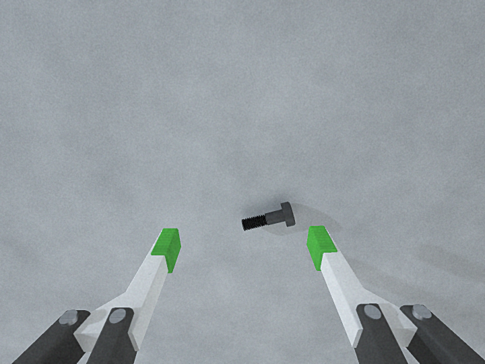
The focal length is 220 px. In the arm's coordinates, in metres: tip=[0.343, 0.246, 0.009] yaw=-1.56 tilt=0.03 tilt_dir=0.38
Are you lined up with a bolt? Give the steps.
Bolt: at (271, 218)
Where the gripper would land: (243, 201)
Error right in the image: about 0.017 m
Error up in the image: about -0.006 m
Image right, in the arm's axes = (cos(yaw), sin(yaw)) = (cos(-1.56), sin(-1.56)) = (0.011, -1.000)
Image up, in the arm's axes = (-sin(yaw), cos(yaw)) = (1.000, 0.011)
Move = error right * image right + error up * image up = 0.017 * (0.011, -1.000) + (-0.006) * (1.000, 0.011) = (-0.006, -0.017) m
Target = tip + move = (0.343, 0.246) + (-0.006, -0.017) = (0.337, 0.229) m
Distance to move = sqrt((-0.006)^2 + (-0.017)^2) = 0.018 m
Lined up (within 0.02 m)? 0.018 < 0.02, so yes
